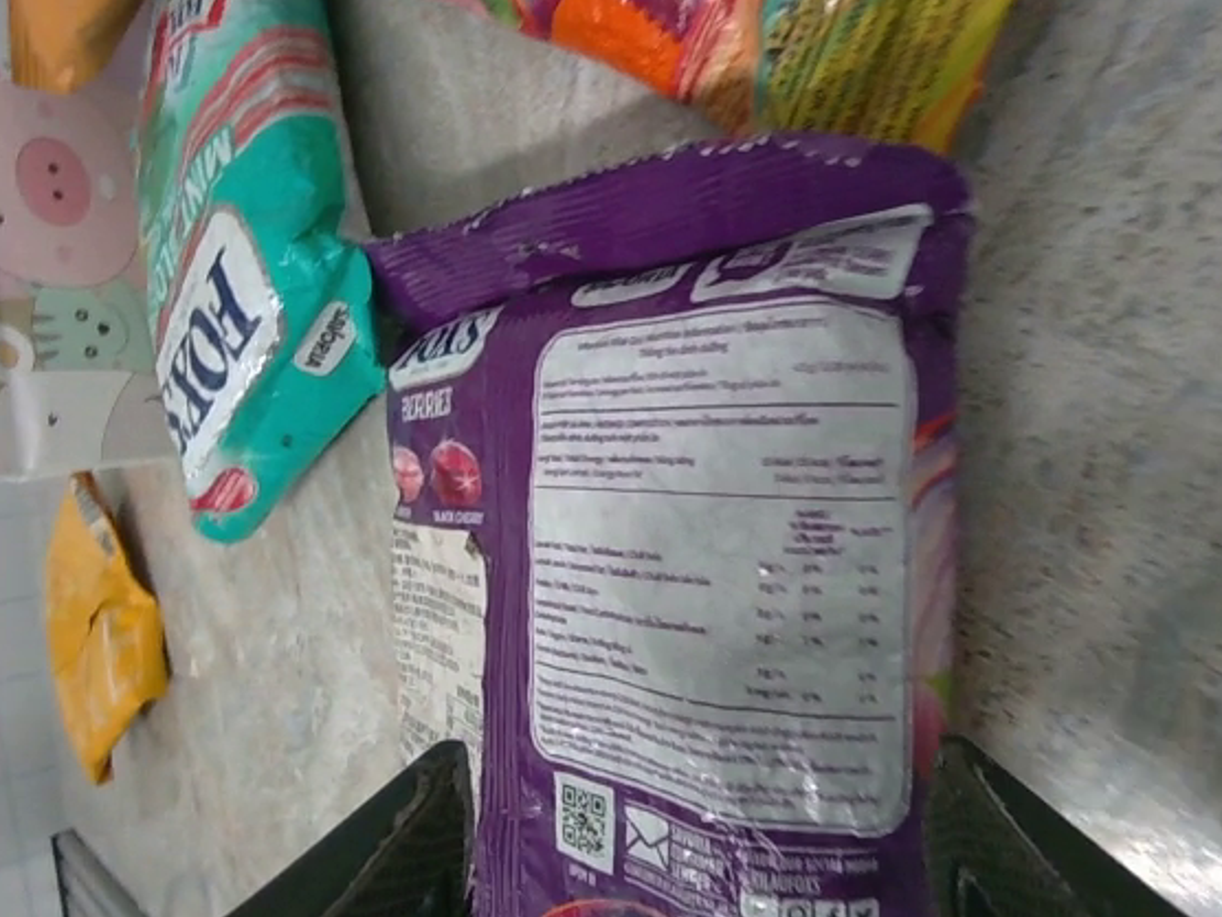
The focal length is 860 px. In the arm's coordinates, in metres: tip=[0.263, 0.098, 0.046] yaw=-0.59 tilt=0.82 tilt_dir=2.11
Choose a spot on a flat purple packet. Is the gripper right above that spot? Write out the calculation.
Flat purple packet: at (719, 559)
Spot straight below the gripper: (733, 767)
Error right in the image ~ -0.003 m
Error up in the image ~ 0.023 m
Image right, in the arm's axes = (cos(yaw), sin(yaw)) = (cos(-0.59), sin(-0.59)) = (0.831, -0.556)
Image up, in the arm's axes = (-sin(yaw), cos(yaw)) = (0.556, 0.831)
Move = error right * image right + error up * image up = -0.003 * (0.831, -0.556) + 0.023 * (0.556, 0.831) = (0.010, 0.021) m
New position = tip + move = (0.263, 0.098) + (0.010, 0.021) = (0.273, 0.119) m
Length of the move = sqrt(0.010**2 + 0.021**2) = 0.023 m
Lined up (within 0.02 m)? 0.023 >= 0.02, so no
